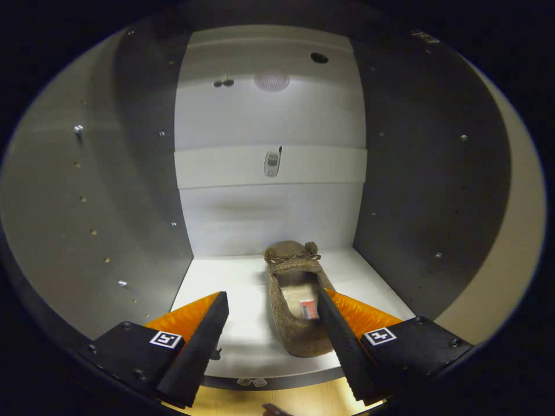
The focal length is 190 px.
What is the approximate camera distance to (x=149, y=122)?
0.198 meters

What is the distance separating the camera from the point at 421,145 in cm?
17.2

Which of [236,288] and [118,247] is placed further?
[236,288]

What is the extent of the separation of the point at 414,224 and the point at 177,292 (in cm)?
36.6

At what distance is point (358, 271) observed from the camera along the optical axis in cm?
29.4

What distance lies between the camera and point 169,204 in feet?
0.894

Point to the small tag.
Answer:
[309, 309]

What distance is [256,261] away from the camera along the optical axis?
1.098 ft

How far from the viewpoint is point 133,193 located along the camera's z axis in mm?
179

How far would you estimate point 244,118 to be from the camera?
0.955 feet

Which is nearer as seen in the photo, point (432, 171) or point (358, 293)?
point (432, 171)

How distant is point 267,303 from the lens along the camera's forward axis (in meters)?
0.225

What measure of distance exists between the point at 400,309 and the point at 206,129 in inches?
17.56

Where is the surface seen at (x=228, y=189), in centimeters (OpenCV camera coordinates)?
(-8.6, -3.7, 32.4)

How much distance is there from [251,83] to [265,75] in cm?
3.4

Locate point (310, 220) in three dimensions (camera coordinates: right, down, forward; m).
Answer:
(0.064, 0.027, 0.359)

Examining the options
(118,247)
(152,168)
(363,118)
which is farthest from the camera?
(363,118)

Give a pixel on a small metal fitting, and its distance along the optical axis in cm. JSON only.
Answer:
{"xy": [272, 163], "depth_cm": 31.7}

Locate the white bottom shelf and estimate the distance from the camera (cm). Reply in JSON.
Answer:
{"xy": [240, 289], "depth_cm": 25.4}

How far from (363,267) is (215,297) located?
273 millimetres
